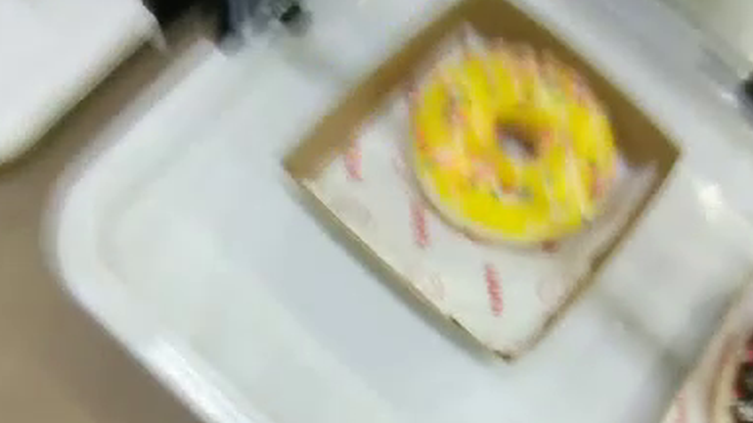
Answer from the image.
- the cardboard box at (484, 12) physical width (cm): 13
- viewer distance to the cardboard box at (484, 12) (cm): 33
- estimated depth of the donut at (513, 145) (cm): 31
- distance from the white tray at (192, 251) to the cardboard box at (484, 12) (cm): 18
